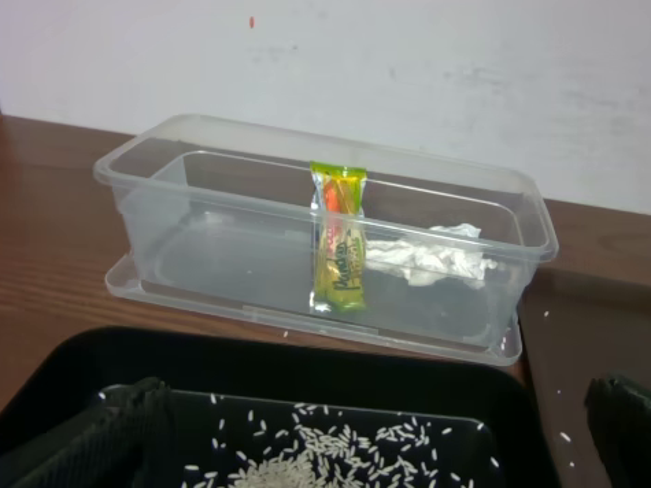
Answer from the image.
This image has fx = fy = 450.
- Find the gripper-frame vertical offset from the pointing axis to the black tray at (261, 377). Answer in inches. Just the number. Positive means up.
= -4.9
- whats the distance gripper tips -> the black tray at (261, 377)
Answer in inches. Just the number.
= 7.9
